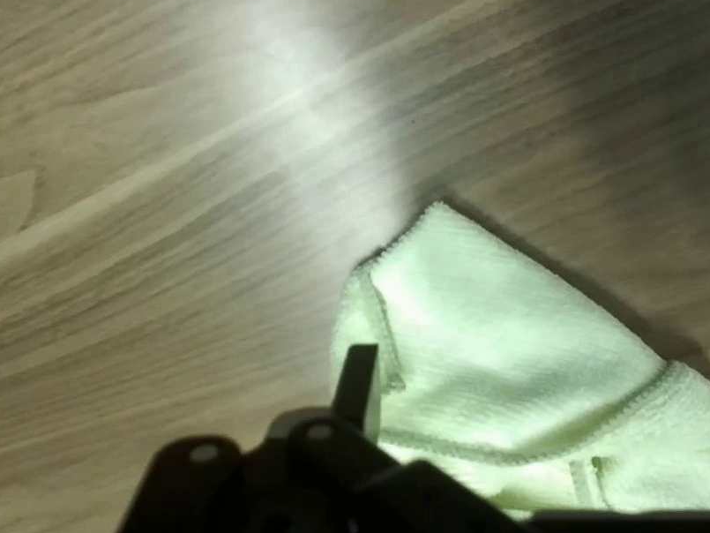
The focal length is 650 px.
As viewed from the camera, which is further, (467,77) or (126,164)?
(126,164)

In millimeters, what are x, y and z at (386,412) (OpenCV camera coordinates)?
(11, 49, 218)

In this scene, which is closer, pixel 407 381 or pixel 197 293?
pixel 407 381

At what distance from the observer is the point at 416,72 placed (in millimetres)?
216

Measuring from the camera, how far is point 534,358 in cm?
21.3

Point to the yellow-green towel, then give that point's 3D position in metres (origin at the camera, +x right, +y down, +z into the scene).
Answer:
(509, 364), at (0.052, 0.033, 0.214)

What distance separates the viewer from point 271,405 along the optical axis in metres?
0.263

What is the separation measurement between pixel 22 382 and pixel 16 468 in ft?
0.140

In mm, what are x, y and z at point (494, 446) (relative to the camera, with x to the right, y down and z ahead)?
(46, 60, 209)

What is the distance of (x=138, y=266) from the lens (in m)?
0.257

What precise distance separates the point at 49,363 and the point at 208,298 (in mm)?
76

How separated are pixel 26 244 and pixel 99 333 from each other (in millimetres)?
43

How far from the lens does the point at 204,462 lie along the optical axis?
0.106m

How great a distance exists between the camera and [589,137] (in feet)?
0.690

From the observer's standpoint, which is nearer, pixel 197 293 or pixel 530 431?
pixel 530 431

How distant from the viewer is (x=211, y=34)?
227 millimetres

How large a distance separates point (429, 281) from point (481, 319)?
0.072ft

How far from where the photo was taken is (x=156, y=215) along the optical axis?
0.249 m
